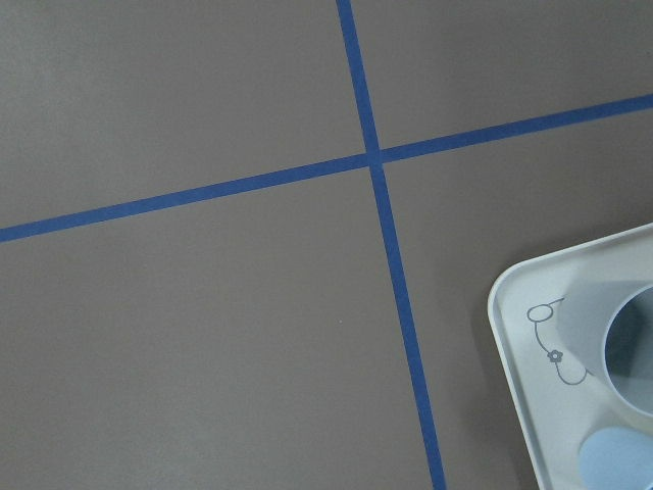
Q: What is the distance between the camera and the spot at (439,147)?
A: 34.0 cm
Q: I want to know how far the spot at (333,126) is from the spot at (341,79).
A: 3.4 cm
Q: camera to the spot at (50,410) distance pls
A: 35.6 cm
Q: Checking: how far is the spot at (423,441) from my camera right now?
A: 34.8 cm
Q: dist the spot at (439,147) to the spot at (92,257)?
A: 26.6 cm
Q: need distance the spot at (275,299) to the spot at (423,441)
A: 15.0 cm
